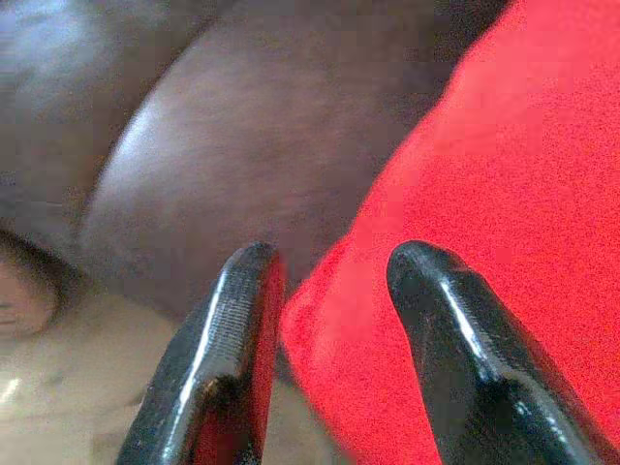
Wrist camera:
- Distance (the surface at 465,237, the bare seat cushion at pixel 242,155): 0.24 m
- the bare seat cushion at pixel 242,155 z-depth: 0.35 m
- viewer distance to the surface at 88,250: 0.40 m
- the surface at 519,52 → the surface at 542,104 length: 0.05 m
